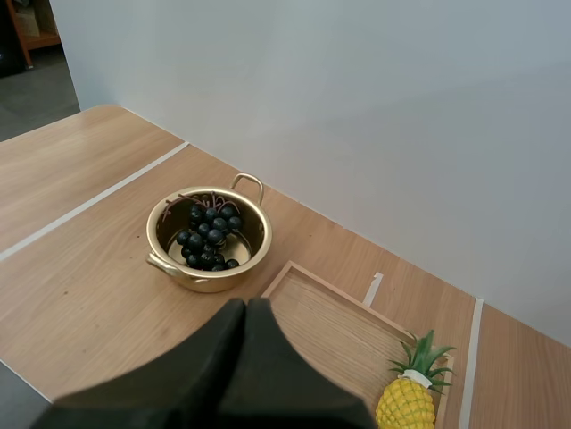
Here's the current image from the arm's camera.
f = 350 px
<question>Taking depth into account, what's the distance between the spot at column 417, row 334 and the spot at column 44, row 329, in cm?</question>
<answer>Around 48.4 centimetres, point to point.</answer>
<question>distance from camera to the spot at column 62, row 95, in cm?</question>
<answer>Close to 188.6 centimetres.</answer>
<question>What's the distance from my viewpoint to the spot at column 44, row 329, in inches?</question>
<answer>Estimated at 15.7 inches.</answer>
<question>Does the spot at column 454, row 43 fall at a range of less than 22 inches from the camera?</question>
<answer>yes</answer>
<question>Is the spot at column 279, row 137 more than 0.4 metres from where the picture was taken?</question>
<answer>yes</answer>
